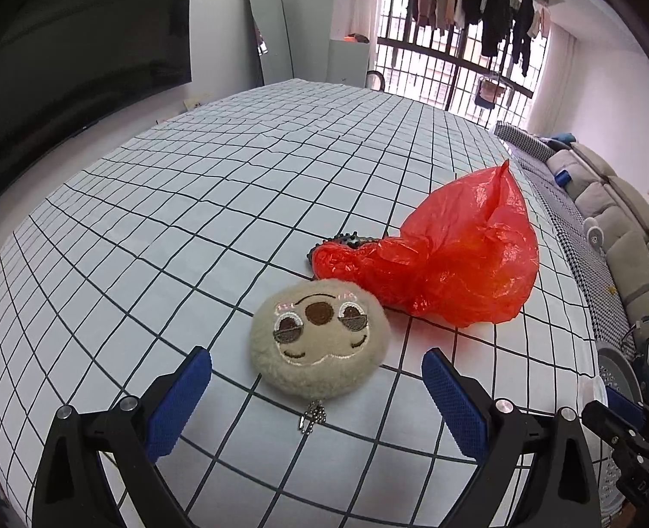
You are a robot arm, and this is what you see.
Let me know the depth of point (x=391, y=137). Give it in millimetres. 435 millimetres
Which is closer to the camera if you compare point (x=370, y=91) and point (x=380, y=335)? Point (x=380, y=335)
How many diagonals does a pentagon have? A pentagon has five diagonals.
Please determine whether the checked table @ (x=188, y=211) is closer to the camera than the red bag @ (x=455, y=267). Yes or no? No
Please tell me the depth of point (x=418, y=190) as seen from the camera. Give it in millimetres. 307 millimetres
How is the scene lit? Bright daylight from the window
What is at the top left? A large dark screen
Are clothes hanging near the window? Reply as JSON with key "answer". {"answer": "yes"}
